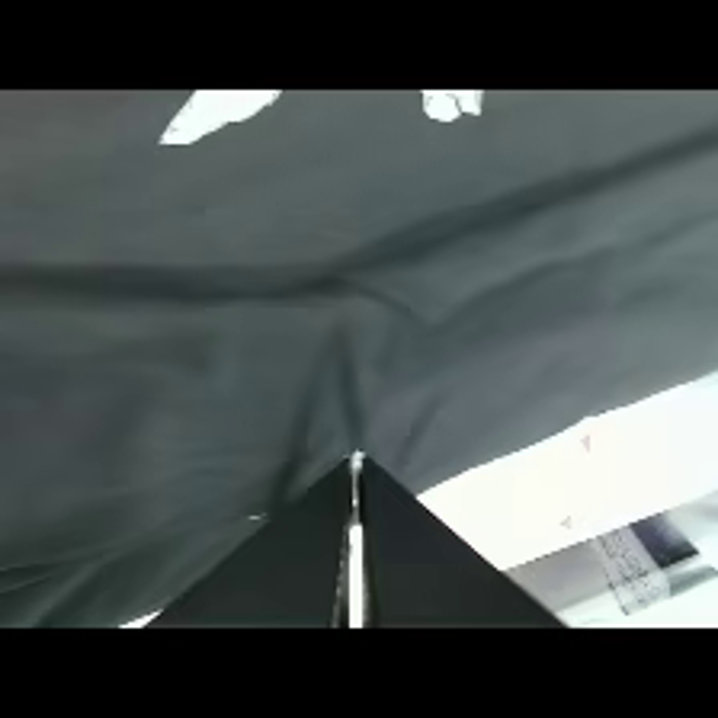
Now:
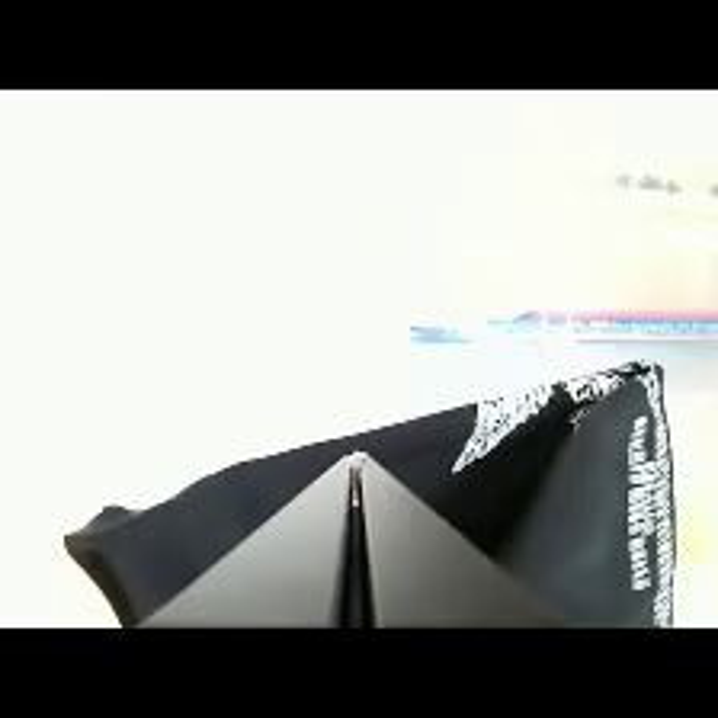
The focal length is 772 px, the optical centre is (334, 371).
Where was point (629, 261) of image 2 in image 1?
out of view
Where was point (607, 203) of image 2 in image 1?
out of view
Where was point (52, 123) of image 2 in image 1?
out of view
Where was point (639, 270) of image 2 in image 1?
out of view
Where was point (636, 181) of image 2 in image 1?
out of view
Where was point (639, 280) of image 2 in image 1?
out of view
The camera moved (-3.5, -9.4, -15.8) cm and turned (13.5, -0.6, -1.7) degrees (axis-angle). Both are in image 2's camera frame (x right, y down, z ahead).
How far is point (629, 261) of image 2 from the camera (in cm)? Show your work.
Same point in image 1: out of view, so can't triangulate
Estimated depth ≈ 48.3 cm
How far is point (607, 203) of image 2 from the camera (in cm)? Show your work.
Same point in image 1: out of view, so can't triangulate
Estimated depth ≈ 47.1 cm
